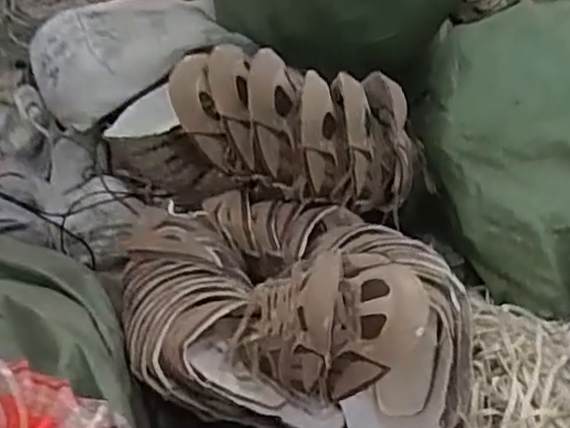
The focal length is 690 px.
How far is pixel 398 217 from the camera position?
1091mm

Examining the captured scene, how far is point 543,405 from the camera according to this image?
79.4cm

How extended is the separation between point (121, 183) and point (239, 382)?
59.4 cm

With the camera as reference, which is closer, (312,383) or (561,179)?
(312,383)

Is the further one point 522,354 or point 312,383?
point 522,354

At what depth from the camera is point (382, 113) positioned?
3.279 ft

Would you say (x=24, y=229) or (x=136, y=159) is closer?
(x=136, y=159)

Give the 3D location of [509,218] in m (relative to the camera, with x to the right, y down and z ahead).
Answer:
(0.340, 0.006, 1.013)

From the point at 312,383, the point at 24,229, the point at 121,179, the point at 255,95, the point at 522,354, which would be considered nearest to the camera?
the point at 312,383

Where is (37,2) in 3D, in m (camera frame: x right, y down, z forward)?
(-0.680, -0.581, 2.066)

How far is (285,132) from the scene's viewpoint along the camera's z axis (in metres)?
0.993

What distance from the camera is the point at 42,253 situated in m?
1.004

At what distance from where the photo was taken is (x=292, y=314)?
0.733 m

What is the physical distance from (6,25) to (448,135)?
1439 mm

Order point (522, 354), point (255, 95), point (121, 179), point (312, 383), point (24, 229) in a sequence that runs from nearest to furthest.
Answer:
point (312, 383), point (522, 354), point (255, 95), point (24, 229), point (121, 179)

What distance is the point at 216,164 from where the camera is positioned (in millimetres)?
1031

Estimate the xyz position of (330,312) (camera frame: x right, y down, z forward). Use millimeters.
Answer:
(45, 98, 674)

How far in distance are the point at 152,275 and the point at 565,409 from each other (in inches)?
21.76

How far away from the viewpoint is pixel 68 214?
1212 mm

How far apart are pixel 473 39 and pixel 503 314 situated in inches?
18.07

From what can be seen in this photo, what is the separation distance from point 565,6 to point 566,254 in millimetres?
416

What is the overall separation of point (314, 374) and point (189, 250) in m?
0.243

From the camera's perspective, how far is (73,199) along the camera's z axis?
1226mm
